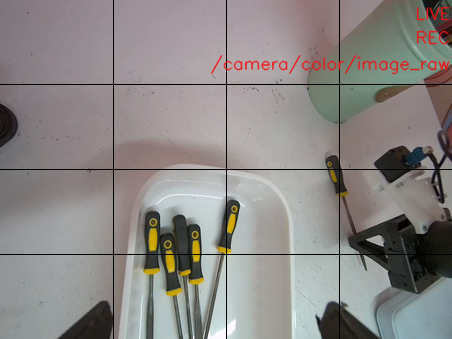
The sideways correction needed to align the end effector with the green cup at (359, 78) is 19 cm to the right.
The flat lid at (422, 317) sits 42 cm from the gripper's fingertips.
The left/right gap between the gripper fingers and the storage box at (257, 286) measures 5 cm to the right.
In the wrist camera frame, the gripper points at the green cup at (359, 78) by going up.
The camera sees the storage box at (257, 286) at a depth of 27 cm.
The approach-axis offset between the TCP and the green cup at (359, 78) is 27 cm.
